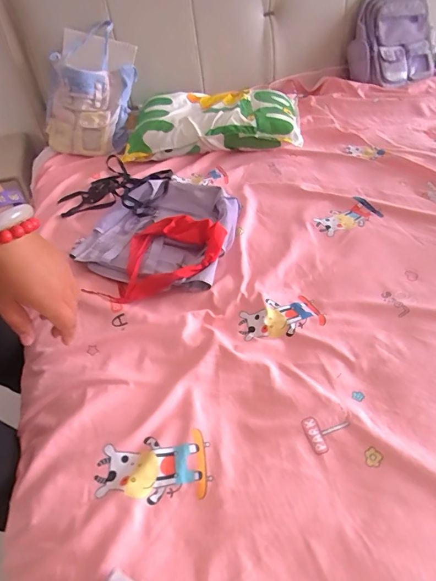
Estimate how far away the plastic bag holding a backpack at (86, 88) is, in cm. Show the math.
Edge pixels: (98, 23), (90, 156)
Physical size ≈ 42.9 cm
Apparent size = √((98 − 90)² + (156 − 23)²) = 133 px
Focal length ≈ 380 px
Depth = focal length × physical size ÷ apparent size = 380 × 42.9 ÷ 133 = 122.6 cm
